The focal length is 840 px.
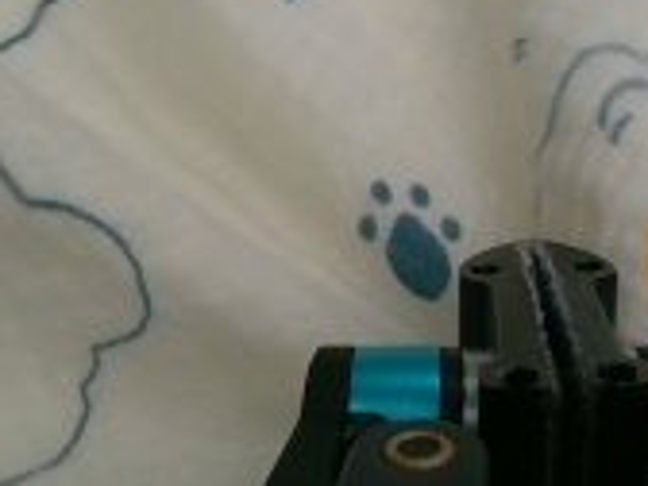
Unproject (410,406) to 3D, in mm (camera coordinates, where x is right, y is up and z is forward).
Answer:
(9, -16, 80)

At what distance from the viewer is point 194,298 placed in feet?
0.396

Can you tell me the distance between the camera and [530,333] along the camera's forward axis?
0.277 feet

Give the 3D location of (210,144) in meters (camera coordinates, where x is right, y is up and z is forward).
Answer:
(-0.018, 0.016, 0.139)

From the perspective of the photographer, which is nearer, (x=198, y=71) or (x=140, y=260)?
(x=140, y=260)

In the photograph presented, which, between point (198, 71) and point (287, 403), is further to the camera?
point (198, 71)

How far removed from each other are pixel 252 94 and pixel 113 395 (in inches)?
2.18

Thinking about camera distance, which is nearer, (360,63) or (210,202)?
(210,202)

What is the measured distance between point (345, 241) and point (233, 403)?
31 millimetres

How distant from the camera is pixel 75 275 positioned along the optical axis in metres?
0.121

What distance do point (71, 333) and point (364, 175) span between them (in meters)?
0.051

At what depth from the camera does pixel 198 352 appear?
119 mm

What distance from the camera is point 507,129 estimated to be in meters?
0.145

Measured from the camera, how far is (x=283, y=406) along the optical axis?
0.118m

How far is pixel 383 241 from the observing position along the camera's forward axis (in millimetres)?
133

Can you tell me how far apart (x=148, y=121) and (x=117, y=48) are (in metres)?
0.017

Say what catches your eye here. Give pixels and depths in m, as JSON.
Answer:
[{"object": "cloth", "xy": [206, 113], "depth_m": 0.142}]

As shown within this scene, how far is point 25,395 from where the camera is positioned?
0.114 metres
